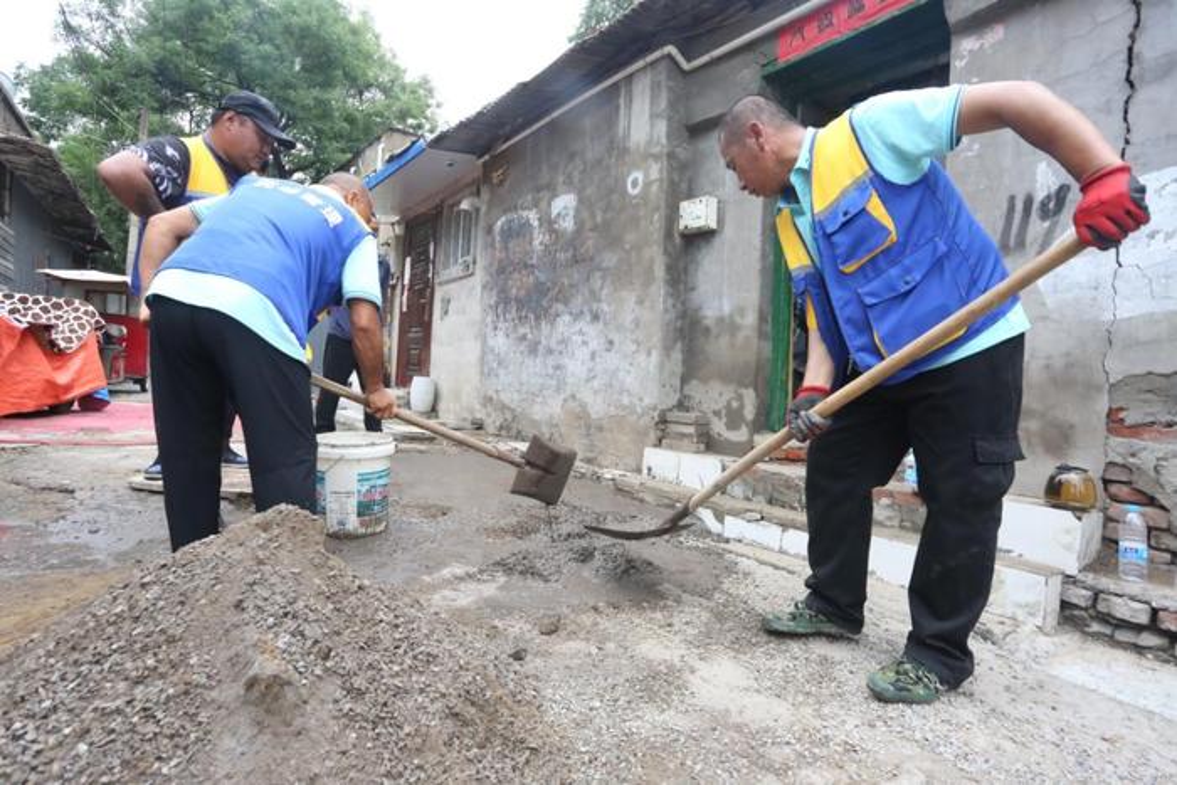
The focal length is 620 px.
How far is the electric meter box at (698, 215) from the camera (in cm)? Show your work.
Opposite edges: (677, 214), (719, 214)
Actual size ~ 29.8 cm
Apparent size = 719 - 677 = 42 px
Distance = focal length * actual size / apparent size = 620 * 29.8 / 42 = 439.9 cm
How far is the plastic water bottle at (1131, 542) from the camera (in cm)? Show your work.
Opposite edges: (1133, 504), (1133, 580)
Actual size ~ 28.9 cm
Apparent size = 580 - 504 = 76 px
Distance = focal length * actual size / apparent size = 620 * 28.9 / 76 = 235.8 cm
